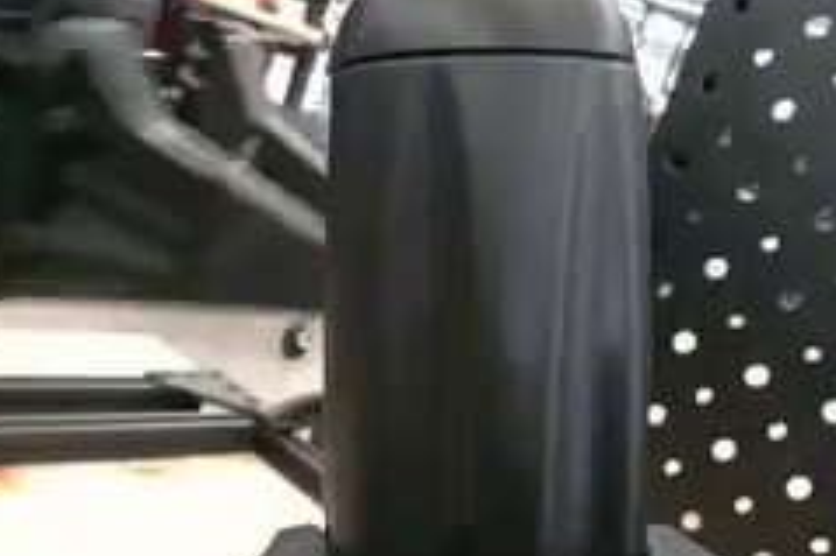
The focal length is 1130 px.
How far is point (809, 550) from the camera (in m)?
0.340
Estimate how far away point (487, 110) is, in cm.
8.6
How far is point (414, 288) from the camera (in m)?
0.089
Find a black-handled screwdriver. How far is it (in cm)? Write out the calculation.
Pixel: (470, 407)
Edge pixels: (326, 463), (641, 468)
Apparent size = sqrt((641 - 326)**2 + (468 - 463)**2) = 315 px
Actual size ~ 2.6 cm
Distance = focal length * actual size / apparent size = 1130 * 2.6 / 315 = 9.3 cm
